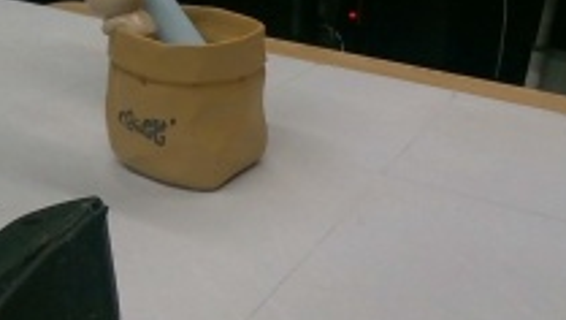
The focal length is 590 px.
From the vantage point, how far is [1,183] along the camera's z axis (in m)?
0.32

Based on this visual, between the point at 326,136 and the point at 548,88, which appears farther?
the point at 548,88

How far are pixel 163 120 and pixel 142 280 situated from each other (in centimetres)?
8.5

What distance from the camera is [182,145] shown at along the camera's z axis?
0.30 metres

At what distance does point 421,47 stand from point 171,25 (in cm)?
157.1

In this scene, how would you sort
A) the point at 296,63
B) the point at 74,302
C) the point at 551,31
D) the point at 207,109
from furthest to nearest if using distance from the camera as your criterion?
1. the point at 551,31
2. the point at 296,63
3. the point at 207,109
4. the point at 74,302

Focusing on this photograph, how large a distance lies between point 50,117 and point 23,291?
1.147 feet

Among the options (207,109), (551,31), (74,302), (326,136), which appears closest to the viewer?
(74,302)

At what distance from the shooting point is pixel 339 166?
34.0 cm

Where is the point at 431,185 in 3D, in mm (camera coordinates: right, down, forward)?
(83, 14, 319)

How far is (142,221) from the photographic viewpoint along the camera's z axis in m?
0.29

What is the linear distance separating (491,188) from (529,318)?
0.11m

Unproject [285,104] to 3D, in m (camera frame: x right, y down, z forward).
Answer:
(0.003, -0.039, 0.421)

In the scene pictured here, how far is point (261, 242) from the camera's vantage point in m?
0.27

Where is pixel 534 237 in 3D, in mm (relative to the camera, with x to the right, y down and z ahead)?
(124, 38, 277)

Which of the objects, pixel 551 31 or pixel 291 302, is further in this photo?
pixel 551 31

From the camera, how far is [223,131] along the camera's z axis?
30.3 cm

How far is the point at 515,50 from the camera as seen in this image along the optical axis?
165.3cm

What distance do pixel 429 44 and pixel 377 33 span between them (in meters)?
0.26

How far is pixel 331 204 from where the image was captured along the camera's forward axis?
0.990ft

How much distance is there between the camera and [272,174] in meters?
0.33

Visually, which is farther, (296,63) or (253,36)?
(296,63)

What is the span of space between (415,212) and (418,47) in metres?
1.58
